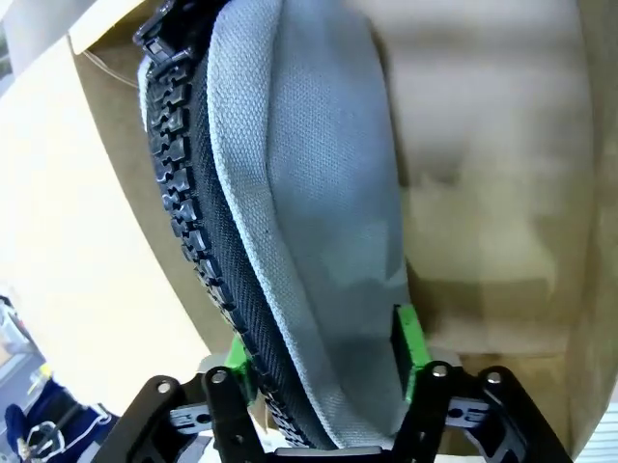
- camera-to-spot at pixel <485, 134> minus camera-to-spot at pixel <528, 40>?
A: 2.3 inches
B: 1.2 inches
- B
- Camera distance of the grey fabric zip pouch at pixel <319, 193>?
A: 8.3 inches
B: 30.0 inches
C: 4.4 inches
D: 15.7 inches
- C
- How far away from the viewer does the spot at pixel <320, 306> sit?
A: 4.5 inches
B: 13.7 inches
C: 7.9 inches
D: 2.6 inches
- A
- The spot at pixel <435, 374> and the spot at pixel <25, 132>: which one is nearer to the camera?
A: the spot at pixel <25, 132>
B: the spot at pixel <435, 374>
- B
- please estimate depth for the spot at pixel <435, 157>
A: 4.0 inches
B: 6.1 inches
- B
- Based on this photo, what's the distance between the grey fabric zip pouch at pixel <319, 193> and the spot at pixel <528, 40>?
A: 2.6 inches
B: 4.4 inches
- B
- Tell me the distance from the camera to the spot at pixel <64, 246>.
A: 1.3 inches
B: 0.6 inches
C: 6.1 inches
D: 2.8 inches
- C
